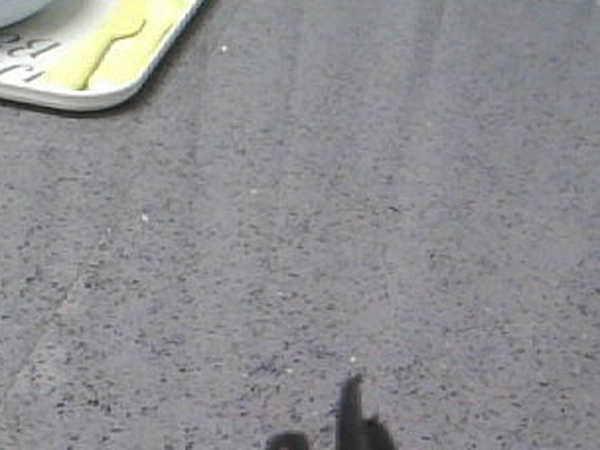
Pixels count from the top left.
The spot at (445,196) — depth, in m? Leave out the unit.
0.475
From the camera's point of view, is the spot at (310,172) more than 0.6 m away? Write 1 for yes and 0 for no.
0
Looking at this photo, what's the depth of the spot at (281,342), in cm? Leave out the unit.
36.7
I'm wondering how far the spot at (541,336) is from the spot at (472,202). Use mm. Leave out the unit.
102
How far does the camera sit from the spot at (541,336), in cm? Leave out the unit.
38.9
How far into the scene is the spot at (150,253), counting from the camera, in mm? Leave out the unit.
405
